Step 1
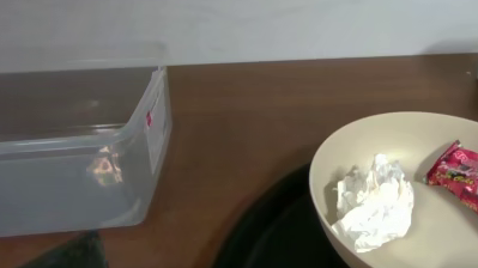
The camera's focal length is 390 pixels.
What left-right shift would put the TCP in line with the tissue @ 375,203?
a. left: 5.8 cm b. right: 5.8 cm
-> b
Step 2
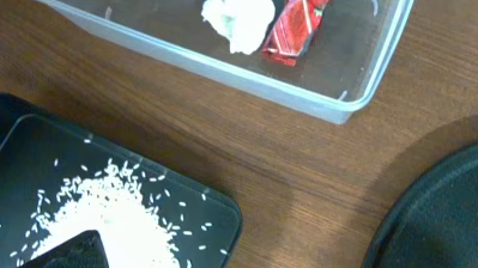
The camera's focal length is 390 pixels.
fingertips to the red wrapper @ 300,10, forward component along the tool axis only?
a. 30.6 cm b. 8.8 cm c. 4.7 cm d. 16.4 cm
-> a
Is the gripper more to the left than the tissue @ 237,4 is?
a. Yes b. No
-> b
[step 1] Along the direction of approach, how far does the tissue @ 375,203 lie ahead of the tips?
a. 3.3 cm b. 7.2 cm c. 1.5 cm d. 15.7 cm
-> d
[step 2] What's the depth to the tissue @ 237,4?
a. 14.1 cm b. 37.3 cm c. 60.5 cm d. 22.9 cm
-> b
